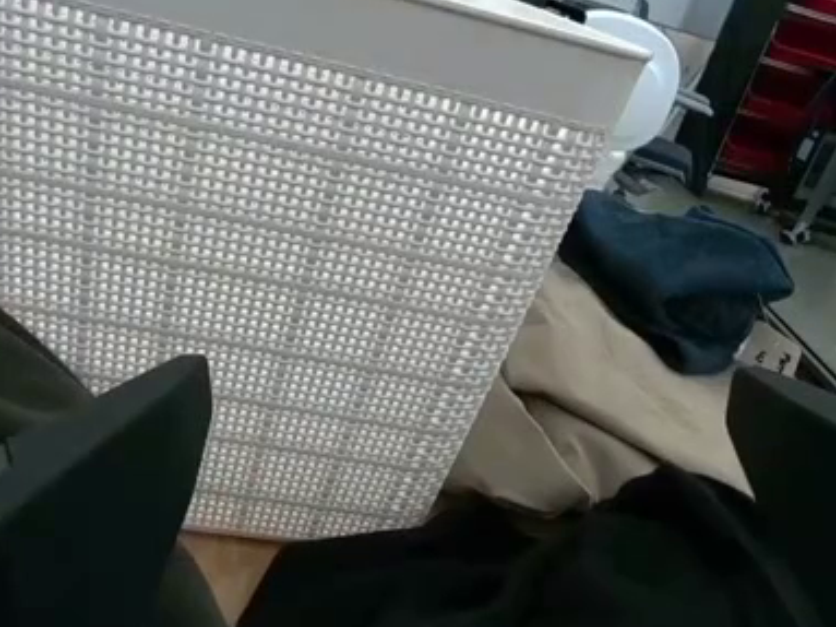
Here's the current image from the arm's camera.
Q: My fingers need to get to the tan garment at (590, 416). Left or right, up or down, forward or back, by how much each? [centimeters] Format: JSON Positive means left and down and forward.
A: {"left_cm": -7.1, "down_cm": 11.6, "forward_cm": 17.7}
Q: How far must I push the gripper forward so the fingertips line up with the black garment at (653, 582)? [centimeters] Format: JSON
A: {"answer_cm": 7.6}
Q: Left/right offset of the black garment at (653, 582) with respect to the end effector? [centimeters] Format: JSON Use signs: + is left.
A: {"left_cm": -6.7}
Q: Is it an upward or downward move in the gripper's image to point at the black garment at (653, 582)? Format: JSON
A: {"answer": "down"}
